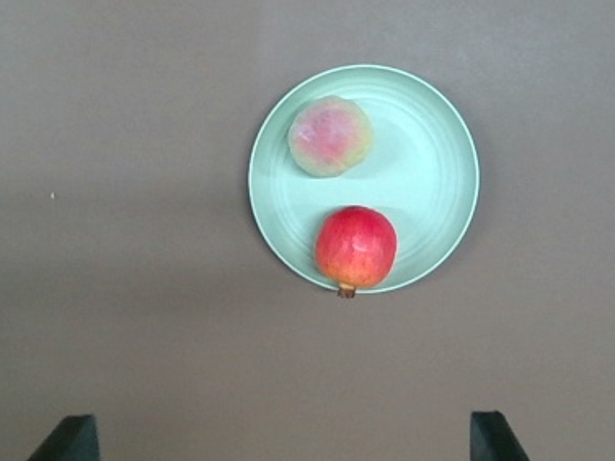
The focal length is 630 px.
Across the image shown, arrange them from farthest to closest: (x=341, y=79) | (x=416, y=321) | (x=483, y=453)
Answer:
1. (x=416, y=321)
2. (x=341, y=79)
3. (x=483, y=453)

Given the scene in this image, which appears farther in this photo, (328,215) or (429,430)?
(429,430)

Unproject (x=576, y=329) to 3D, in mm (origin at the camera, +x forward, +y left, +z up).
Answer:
(653, -280, -103)

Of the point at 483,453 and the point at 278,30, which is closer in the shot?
the point at 483,453

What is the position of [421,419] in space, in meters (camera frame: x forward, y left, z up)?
(0.679, -0.122, -0.201)

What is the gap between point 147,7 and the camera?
610 millimetres

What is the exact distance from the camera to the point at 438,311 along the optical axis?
2.152ft

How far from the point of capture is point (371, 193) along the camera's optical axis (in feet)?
2.072

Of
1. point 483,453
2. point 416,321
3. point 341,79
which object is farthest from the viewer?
point 416,321

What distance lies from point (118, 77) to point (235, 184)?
0.157 m

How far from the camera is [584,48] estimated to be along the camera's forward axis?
0.599 metres

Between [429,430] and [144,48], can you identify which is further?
[429,430]

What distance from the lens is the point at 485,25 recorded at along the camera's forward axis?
600 millimetres

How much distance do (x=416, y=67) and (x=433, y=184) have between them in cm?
11.7

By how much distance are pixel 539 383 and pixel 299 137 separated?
0.365 meters

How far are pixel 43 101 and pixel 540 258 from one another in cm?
52.7

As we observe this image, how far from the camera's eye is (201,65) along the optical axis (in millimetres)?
618

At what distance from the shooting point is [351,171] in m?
0.629

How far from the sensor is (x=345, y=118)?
566 mm

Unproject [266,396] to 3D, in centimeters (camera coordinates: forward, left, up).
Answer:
(68.0, 4.3, -17.5)

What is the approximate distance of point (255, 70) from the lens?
0.617 m

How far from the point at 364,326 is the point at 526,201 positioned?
0.209m

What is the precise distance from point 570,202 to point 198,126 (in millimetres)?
382
